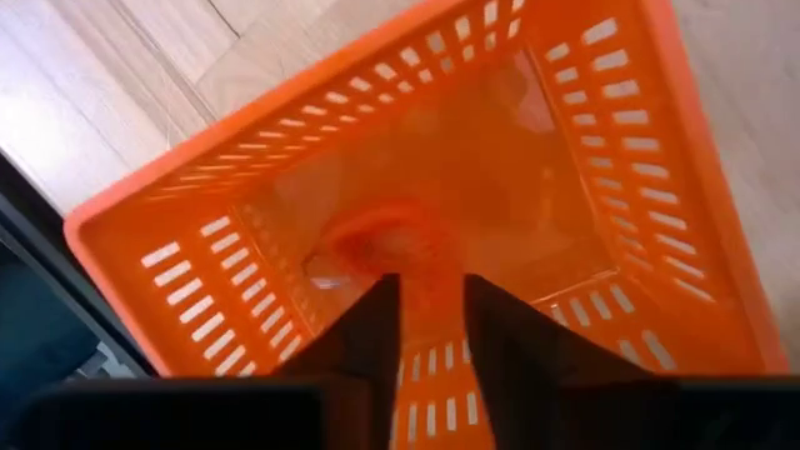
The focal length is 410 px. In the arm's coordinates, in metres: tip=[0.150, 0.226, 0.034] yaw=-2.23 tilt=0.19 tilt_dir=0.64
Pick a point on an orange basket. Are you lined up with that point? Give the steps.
Orange basket: pixel (501, 118)
Where the gripper would land: (449, 233)
Gap right in the image ~ 0.016 m
Gap up in the image ~ 0.043 m
Image right, in the arm's axes = (cos(yaw), sin(yaw)) = (cos(-2.23), sin(-2.23)) = (-0.612, -0.790)
Image up, in the arm's axes = (-sin(yaw), cos(yaw)) = (0.790, -0.612)
Move = gap right * image right + gap up * image up = 0.016 * (-0.612, -0.790) + 0.043 * (0.790, -0.612) = (0.024, -0.039) m
Target = tip + move = (0.150, 0.226) + (0.024, -0.039) = (0.174, 0.187) m
Length of the move = sqrt(0.024**2 + (-0.039)**2) = 0.046 m
Lined up (within 0.02 m)? 0.046 >= 0.02, so no
